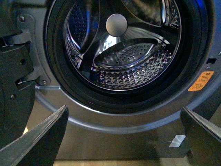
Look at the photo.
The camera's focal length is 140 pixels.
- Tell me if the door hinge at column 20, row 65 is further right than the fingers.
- No
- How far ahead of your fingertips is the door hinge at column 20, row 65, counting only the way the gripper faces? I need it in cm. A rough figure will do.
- Something like 18 cm.
